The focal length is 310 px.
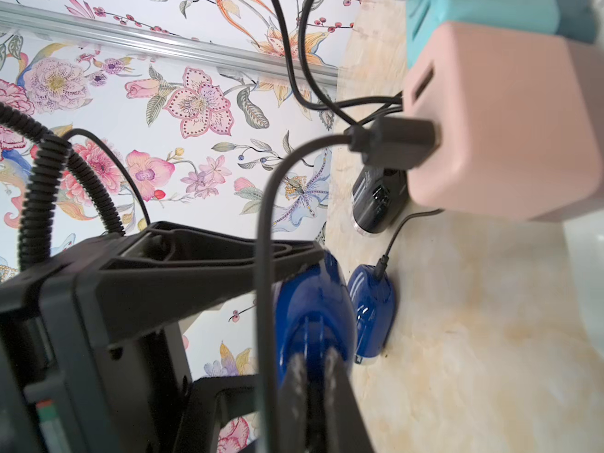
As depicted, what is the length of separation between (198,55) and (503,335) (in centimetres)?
76.2

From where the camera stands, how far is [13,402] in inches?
3.36

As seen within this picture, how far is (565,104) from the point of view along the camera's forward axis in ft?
0.217

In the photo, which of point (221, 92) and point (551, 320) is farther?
point (221, 92)

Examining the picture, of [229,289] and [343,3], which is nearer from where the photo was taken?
[229,289]

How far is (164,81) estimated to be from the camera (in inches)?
27.11

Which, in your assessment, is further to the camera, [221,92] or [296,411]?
[221,92]

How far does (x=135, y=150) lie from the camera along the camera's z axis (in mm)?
652

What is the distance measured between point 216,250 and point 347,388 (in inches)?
2.89

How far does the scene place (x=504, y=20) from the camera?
7.6 centimetres

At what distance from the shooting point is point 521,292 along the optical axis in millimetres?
129

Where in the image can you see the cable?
[263, 268]

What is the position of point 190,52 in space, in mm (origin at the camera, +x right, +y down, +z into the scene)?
(-254, -371, 687)

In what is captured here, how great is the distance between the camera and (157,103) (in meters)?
0.677

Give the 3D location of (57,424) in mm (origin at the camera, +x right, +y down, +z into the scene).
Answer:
(-64, 48, 88)

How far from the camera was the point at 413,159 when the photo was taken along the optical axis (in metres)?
0.076

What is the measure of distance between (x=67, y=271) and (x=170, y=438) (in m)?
0.073

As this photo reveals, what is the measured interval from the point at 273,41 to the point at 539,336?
70.2 cm
